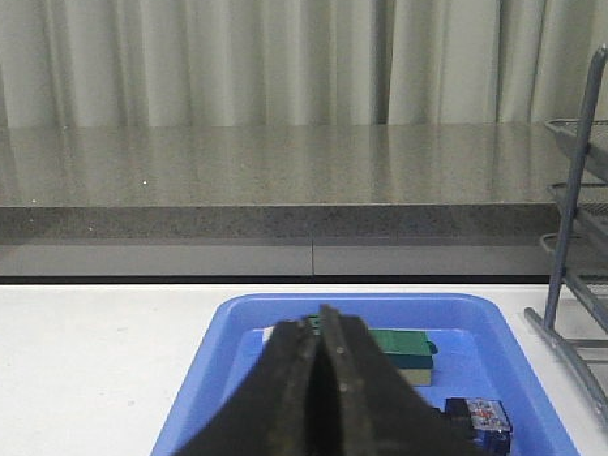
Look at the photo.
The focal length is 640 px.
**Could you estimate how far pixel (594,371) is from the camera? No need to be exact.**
21 inches or so.

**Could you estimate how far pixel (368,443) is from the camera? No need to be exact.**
3 inches or so.

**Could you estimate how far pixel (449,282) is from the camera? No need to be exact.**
29 inches or so.

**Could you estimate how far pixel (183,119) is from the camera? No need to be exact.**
50 inches or so.

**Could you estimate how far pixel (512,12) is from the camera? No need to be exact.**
45 inches or so.

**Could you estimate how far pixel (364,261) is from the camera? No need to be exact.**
29 inches or so.

